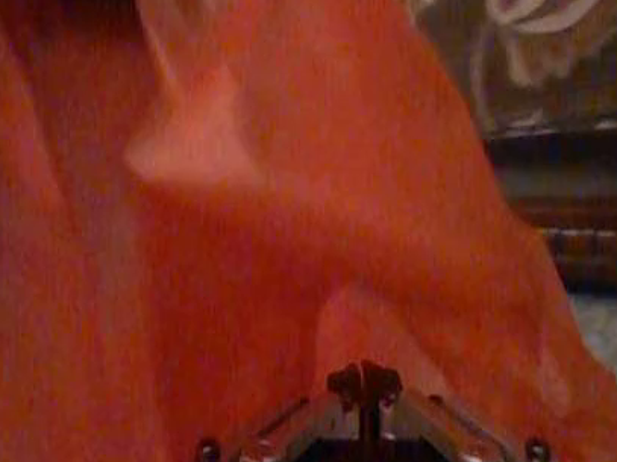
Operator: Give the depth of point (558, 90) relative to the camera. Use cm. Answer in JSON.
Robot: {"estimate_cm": 48.4}
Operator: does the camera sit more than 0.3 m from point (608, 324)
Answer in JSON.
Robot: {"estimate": true}
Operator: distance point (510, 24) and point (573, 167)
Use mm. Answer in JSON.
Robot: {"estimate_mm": 189}
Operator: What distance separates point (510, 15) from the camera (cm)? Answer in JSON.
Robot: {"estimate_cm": 48.7}
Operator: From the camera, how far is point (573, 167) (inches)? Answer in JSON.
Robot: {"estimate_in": 23.4}
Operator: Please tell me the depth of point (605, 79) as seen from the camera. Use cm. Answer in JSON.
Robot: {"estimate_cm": 45.9}
